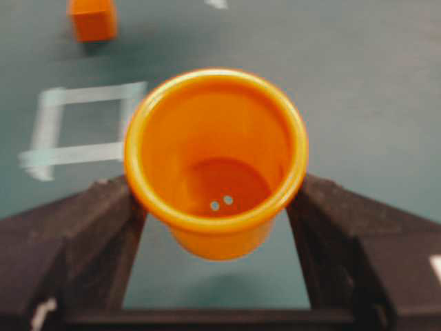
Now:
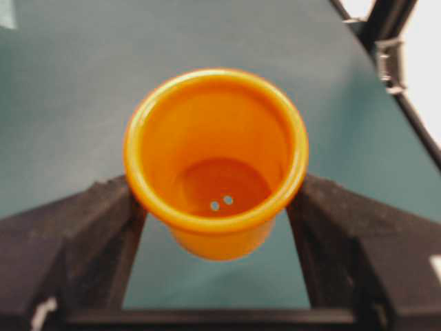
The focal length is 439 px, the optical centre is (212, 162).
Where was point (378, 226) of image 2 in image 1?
on the gripper
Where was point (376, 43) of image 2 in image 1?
out of view
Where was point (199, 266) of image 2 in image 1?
hidden
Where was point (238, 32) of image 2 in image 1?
out of view
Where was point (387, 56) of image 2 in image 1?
out of view
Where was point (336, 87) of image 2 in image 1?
out of view
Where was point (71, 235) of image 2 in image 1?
on the gripper
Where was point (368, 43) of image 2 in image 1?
out of view
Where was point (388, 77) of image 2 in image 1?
out of view
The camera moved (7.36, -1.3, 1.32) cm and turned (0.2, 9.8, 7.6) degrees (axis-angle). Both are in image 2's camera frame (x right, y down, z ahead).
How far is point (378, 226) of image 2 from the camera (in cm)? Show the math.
Same point in image 1: it moves with the camera, so can't triangulate
Estimated depth ≈ 10.0 cm
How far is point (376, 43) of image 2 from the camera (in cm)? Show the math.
Same point in image 1: out of view, so can't triangulate
Estimated depth ≈ 27.9 cm
